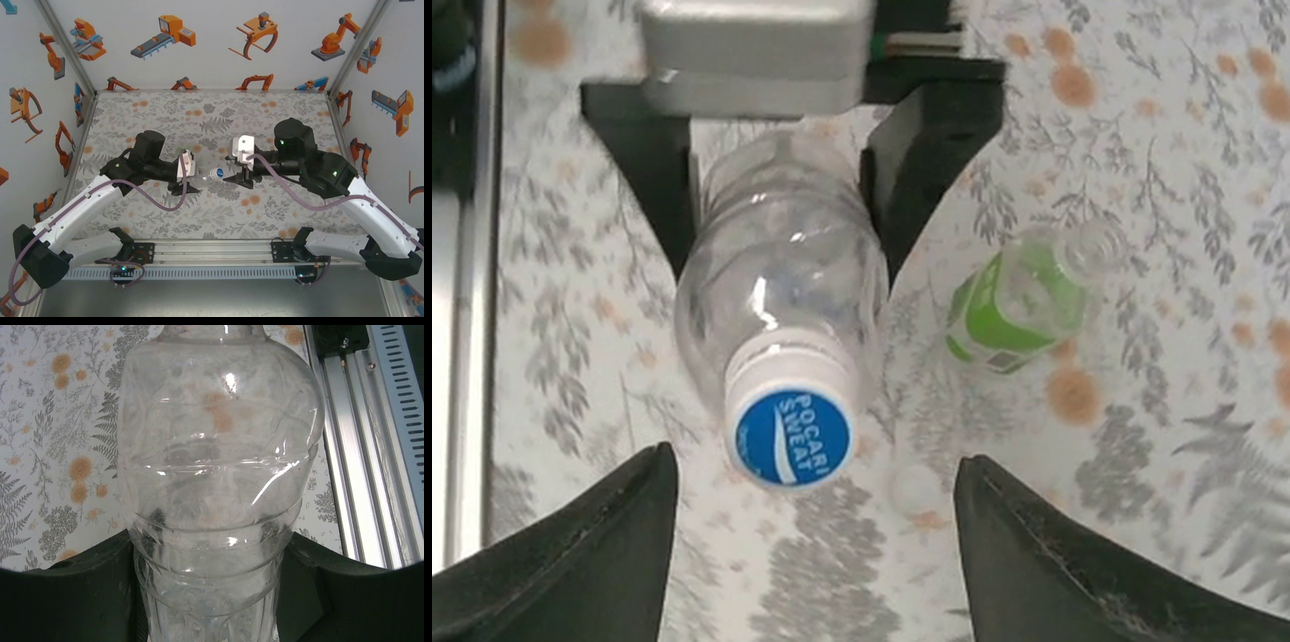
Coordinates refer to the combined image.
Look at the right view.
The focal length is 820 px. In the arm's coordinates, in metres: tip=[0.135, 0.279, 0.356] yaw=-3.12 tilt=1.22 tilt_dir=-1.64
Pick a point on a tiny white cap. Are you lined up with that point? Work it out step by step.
Tiny white cap: at (915, 490)
Going straight down, the gripper lands at: (782, 502)
Error right in the picture: about 0.142 m
Error up in the picture: about 0.068 m
Picture right, in the arm's axes = (cos(yaw), sin(yaw)) = (cos(-3.12), sin(-3.12)) = (-1.000, -0.022)
Picture up, in the arm's axes = (-sin(yaw), cos(yaw)) = (0.022, -1.000)
Move = error right * picture right + error up * picture up = 0.142 * (-1.000, -0.022) + 0.068 * (0.022, -1.000) = (-0.141, -0.071) m
New position = tip + move = (0.135, 0.279) + (-0.141, -0.071) = (-0.006, 0.208) m
Length of the move = sqrt((-0.141)^2 + (-0.071)^2) = 0.158 m
Lined up (within 0.02 m)? 0.158 >= 0.02, so no
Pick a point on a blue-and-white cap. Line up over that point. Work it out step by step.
Blue-and-white cap: at (795, 434)
Going straight down, the gripper lands at: (782, 502)
Error right in the picture: about 0.000 m
Error up in the picture: about 0.012 m
Picture right, in the arm's axes = (cos(yaw), sin(yaw)) = (cos(-3.12), sin(-3.12)) = (-1.000, -0.022)
Picture up, in the arm's axes = (-sin(yaw), cos(yaw)) = (0.022, -1.000)
Move = error right * picture right + error up * picture up = 0.000 * (-1.000, -0.022) + 0.012 * (0.022, -1.000) = (0.000, -0.012) m
New position = tip + move = (0.135, 0.279) + (0.000, -0.012) = (0.135, 0.267) m
Length of the move = sqrt(0.000^2 + (-0.012)^2) = 0.012 m
Already lined up (within 0.02 m)? 0.012 < 0.02, so yes
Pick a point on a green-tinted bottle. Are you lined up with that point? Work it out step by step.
Green-tinted bottle: at (1013, 308)
Going straight down, the gripper lands at: (782, 502)
Error right in the picture: about 0.165 m
Error up in the picture: about 0.151 m
Picture right, in the arm's axes = (cos(yaw), sin(yaw)) = (cos(-3.12), sin(-3.12)) = (-1.000, -0.022)
Picture up, in the arm's axes = (-sin(yaw), cos(yaw)) = (0.022, -1.000)
Move = error right * picture right + error up * picture up = 0.165 * (-1.000, -0.022) + 0.151 * (0.022, -1.000) = (-0.162, -0.155) m
New position = tip + move = (0.135, 0.279) + (-0.162, -0.155) = (-0.027, 0.124) m
Length of the move = sqrt((-0.162)^2 + (-0.155)^2) = 0.224 m
Lined up (within 0.02 m)? 0.224 >= 0.02, so no
